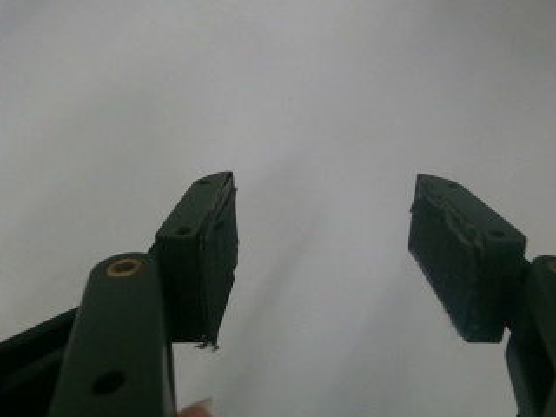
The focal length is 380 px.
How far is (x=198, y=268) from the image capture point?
3.14 inches

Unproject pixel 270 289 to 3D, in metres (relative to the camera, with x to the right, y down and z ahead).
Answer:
(-0.003, 0.036, 0.167)

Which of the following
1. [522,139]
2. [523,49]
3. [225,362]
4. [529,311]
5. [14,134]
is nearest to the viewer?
[529,311]

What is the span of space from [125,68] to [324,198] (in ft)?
0.390

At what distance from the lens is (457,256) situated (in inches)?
3.22

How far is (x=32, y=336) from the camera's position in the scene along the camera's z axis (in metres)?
0.072

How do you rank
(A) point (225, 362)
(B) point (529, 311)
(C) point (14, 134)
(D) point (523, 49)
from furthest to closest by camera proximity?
(D) point (523, 49) → (C) point (14, 134) → (A) point (225, 362) → (B) point (529, 311)

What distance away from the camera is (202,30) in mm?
206

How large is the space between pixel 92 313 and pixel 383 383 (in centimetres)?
13.4

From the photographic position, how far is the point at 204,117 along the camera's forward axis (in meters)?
0.189

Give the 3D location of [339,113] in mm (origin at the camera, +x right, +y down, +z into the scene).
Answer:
(33, -50, 198)

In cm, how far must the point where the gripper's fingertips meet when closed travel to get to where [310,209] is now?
7.3

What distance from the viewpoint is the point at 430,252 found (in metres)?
0.097

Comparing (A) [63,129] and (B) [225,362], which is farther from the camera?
(A) [63,129]

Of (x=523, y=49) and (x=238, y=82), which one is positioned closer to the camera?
(x=238, y=82)

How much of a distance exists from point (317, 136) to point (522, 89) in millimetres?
134

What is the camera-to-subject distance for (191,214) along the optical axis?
8.8 cm

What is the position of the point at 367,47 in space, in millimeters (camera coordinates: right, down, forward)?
(52, -92, 214)

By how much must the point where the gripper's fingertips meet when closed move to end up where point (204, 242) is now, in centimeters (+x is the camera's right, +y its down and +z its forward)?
(-2.7, 1.2, -2.6)

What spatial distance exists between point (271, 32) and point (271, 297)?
0.144 metres

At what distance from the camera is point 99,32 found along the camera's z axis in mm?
199

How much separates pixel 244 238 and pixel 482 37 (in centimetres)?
19.4

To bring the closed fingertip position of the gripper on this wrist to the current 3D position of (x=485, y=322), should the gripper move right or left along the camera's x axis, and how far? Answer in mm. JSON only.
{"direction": "right", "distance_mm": 33}

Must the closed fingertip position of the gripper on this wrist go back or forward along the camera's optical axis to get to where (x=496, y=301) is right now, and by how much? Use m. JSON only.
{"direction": "back", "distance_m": 0.032}

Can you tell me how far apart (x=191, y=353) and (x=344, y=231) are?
0.085 meters

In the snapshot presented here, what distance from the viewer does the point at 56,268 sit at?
161 mm
